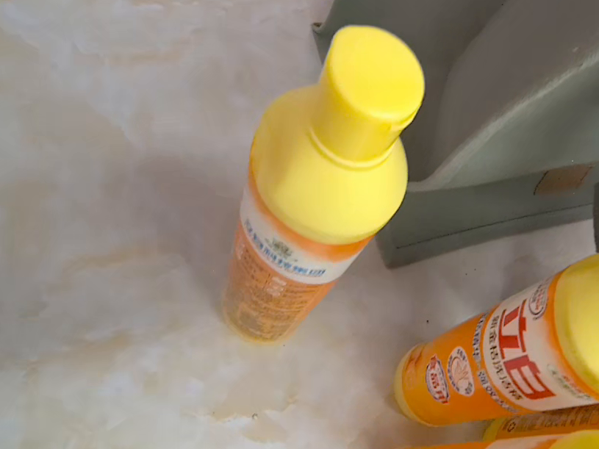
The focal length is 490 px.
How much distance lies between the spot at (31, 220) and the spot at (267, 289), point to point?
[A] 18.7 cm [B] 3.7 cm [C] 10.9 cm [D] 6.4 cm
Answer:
A
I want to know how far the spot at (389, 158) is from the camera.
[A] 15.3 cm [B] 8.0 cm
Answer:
A
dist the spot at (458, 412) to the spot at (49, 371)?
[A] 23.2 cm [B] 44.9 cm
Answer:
A
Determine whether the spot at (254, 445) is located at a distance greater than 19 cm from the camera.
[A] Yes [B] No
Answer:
A
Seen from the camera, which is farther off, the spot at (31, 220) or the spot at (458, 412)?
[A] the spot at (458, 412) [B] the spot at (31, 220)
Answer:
B
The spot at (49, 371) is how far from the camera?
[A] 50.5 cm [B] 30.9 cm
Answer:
B
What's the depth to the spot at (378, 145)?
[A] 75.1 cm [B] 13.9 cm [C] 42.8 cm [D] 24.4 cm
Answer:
B
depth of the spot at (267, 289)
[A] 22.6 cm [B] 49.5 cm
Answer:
A
